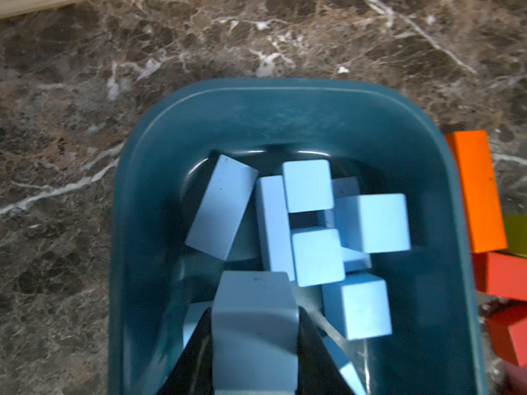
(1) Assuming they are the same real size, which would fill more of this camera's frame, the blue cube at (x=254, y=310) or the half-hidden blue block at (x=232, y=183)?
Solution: the blue cube
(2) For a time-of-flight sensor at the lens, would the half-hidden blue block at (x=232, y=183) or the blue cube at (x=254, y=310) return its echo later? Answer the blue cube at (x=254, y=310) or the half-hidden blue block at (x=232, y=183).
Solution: the half-hidden blue block
